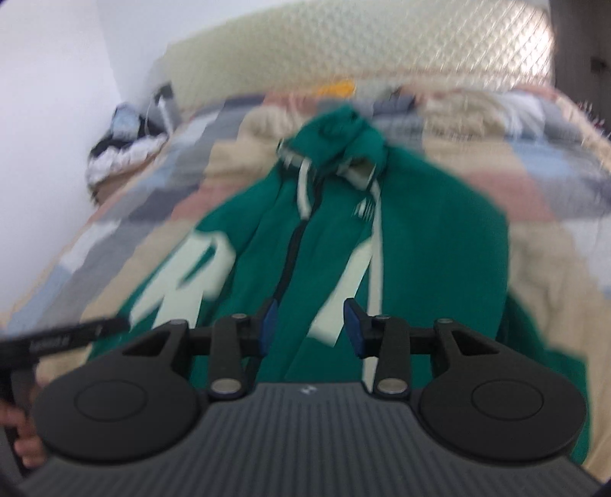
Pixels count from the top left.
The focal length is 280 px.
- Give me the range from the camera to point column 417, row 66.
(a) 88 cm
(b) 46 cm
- (a) 88 cm
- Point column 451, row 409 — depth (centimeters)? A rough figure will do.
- 5 cm
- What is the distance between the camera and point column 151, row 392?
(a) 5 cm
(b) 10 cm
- (a) 5 cm
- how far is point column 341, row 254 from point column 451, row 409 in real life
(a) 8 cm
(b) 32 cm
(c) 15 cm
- (b) 32 cm
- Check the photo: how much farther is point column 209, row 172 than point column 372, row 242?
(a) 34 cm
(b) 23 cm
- (a) 34 cm
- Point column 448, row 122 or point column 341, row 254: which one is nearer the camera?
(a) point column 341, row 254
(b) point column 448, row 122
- (a) point column 341, row 254
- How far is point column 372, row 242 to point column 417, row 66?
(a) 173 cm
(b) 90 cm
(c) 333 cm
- (b) 90 cm
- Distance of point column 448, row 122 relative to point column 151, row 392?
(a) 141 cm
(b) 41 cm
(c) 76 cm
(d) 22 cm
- (c) 76 cm
